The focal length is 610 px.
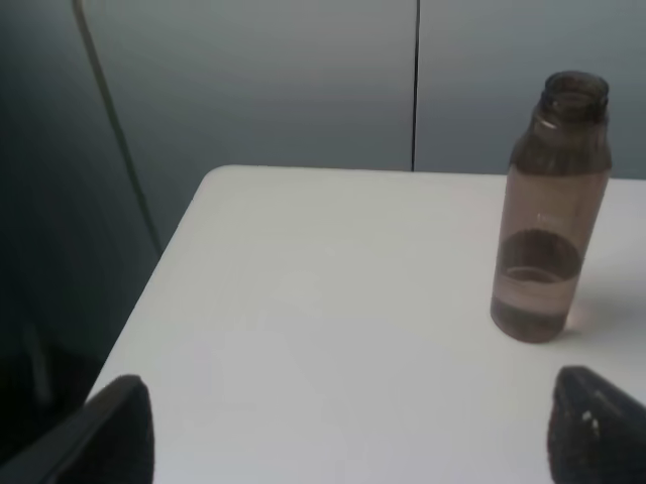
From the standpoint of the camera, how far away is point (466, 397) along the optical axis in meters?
0.463

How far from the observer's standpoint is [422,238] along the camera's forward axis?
23.83 inches

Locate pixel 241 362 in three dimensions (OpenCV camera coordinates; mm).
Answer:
(-65, 101, 501)

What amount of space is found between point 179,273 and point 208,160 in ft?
1.272

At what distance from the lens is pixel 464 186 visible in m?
0.665

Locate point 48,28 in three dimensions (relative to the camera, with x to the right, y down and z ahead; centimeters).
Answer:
(-37.4, -28.8, 85.0)

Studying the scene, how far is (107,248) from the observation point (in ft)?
3.751

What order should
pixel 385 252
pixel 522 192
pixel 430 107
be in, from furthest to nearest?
1. pixel 430 107
2. pixel 385 252
3. pixel 522 192

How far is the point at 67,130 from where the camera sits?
3.176ft

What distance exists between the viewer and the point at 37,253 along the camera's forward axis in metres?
1.190

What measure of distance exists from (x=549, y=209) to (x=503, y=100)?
0.405 meters

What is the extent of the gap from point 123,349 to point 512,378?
12.43 inches

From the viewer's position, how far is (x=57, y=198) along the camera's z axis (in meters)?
1.076

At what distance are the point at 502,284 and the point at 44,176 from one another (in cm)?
83.8

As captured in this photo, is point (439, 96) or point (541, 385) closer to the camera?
point (541, 385)

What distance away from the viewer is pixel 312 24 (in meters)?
0.767

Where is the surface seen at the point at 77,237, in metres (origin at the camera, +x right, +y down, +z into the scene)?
(-0.451, -0.002, 1.139)

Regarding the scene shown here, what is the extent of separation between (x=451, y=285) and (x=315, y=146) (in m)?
0.397

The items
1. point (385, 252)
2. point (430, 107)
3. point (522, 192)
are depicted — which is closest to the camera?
point (522, 192)

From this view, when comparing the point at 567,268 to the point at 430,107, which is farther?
the point at 430,107

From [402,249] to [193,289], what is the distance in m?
0.202

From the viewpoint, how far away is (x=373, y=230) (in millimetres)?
619
